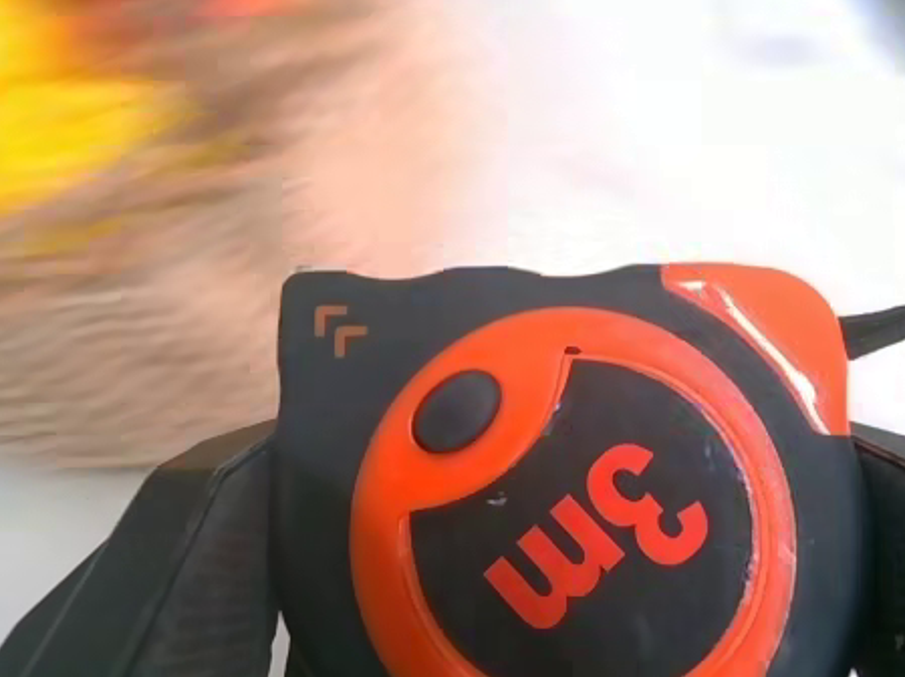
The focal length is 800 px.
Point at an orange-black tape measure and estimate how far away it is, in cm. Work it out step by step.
Location: (569, 530)
Endpoints: (275, 552), (863, 552)
Span in the image = 863 - 275 = 588 px
True span: about 5.9 cm
Depth = focal length * true span / span in the image = 800 * 5.9 / 588 = 8.0 cm
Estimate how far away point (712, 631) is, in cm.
7.1
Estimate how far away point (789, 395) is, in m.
0.081
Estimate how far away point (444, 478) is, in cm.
7.6
